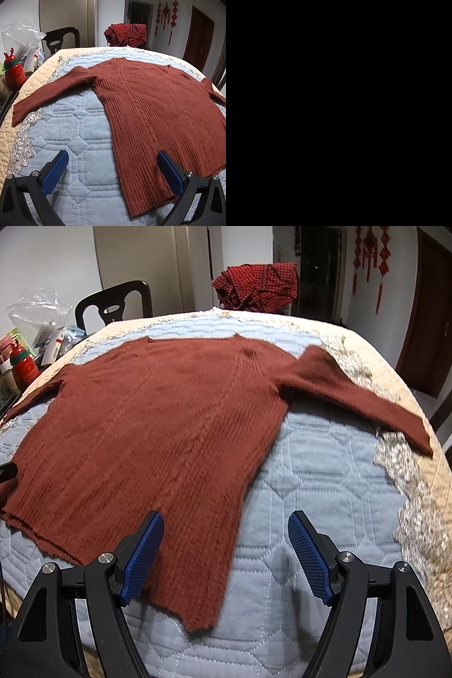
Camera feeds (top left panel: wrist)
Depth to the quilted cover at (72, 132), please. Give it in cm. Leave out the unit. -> 14.1
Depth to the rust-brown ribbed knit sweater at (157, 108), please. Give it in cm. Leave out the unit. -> 17.3
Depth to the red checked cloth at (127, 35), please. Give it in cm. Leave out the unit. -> 87.8
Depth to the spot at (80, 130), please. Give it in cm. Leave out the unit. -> 14.4
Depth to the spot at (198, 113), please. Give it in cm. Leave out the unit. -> 16.7
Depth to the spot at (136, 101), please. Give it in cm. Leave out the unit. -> 18.3
